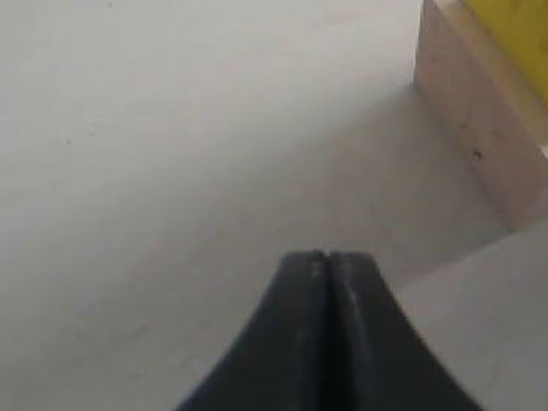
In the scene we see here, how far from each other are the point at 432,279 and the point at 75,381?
139 mm

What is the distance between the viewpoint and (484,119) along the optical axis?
0.887 ft

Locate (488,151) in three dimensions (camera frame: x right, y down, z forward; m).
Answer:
(0.079, -0.020, 0.286)

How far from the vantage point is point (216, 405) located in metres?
0.08

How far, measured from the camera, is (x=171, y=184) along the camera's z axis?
0.33 m

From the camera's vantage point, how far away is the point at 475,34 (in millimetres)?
250

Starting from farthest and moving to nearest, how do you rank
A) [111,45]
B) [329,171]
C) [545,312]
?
[111,45] > [329,171] > [545,312]

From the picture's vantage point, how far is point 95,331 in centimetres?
31.7

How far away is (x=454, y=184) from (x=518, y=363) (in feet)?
0.23

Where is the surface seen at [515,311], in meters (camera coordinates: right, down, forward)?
(0.092, 0.040, 0.302)

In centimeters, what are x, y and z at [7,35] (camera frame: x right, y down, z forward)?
(-11.9, -7.6, 35.6)

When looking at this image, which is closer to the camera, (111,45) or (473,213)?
(473,213)

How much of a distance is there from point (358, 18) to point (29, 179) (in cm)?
15.6

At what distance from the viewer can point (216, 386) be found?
0.08m

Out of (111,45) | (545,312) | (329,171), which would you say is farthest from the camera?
(111,45)

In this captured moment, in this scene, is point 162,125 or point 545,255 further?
point 162,125

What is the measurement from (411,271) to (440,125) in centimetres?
6.2

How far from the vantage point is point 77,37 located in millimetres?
353

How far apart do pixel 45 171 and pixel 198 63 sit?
0.256ft

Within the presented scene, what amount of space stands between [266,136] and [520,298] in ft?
0.39

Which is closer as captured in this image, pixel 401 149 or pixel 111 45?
pixel 401 149

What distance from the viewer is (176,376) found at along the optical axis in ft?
1.01

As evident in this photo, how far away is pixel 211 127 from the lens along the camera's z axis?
0.34 meters
